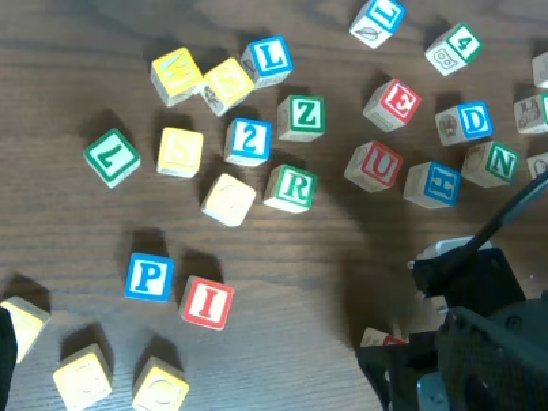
**Scanning the image from left to right, is the yellow block seen at x=80, y=379 passed before the cube seen at x=392, y=104?**
Yes.

**Imagine a barrier running down the right edge of the frame. Which would be nearer to it sideways, the cube seen at x=392, y=104 or the yellow block seen at x=80, y=379?**
The cube.

**Shifting the gripper to the camera's right: is that moving closer to the blue block seen at x=151, y=267?**
No.

**If a horizontal line sweeps down the photo from its top edge, which would it touch first, the yellow block seen at x=80, y=379 or the blue block seen at x=151, y=267?**
The blue block.

**If grasping right here misses the blue block seen at x=151, y=267, was the gripper too far to the right or left in the camera view?**
Right.

